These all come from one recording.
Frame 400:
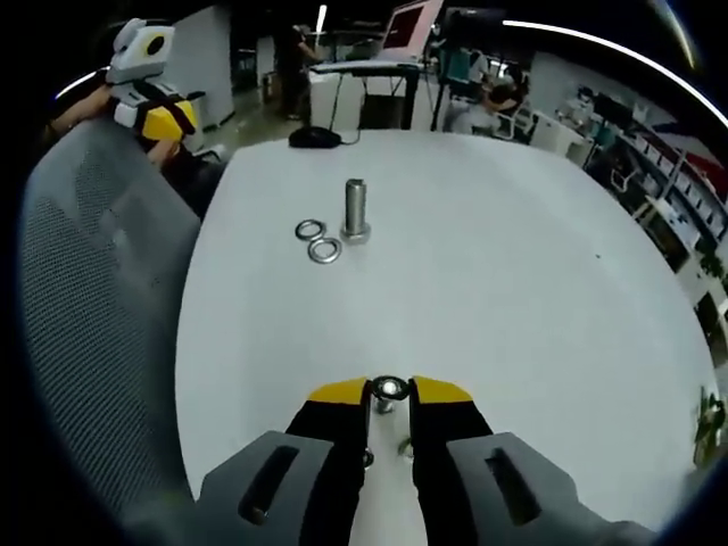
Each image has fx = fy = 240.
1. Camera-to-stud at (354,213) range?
0.228 metres
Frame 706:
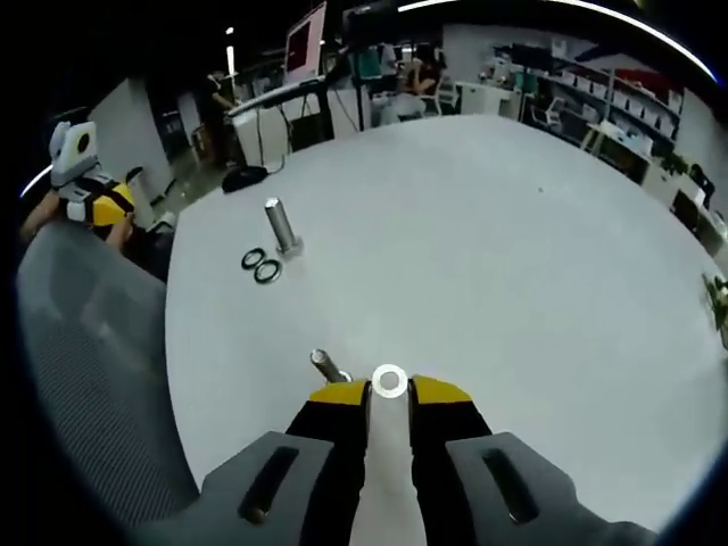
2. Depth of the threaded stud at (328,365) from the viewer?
0.122 metres
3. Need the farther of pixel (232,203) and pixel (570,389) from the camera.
pixel (232,203)
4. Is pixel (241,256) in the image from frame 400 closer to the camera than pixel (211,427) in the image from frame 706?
no
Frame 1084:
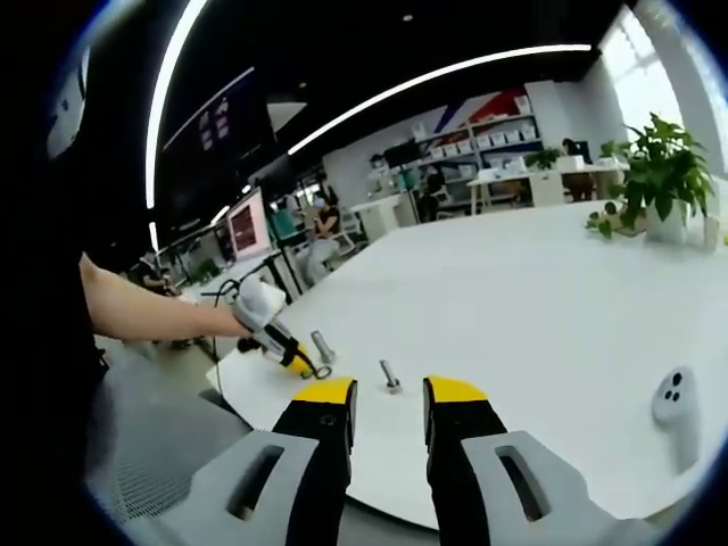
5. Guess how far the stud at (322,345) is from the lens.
0.419 metres
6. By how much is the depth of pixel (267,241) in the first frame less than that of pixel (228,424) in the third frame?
0.037 metres
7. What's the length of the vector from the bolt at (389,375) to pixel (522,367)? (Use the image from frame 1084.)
0.188 metres
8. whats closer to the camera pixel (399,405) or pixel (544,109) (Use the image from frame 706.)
pixel (399,405)
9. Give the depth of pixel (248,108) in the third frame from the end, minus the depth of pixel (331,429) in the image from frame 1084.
3.189 metres
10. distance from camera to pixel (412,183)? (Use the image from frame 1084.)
4.132 metres
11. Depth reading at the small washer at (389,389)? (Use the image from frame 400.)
0.112 metres
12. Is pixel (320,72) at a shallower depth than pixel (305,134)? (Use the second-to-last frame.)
yes
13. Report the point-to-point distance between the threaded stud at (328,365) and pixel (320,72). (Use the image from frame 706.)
0.670 metres
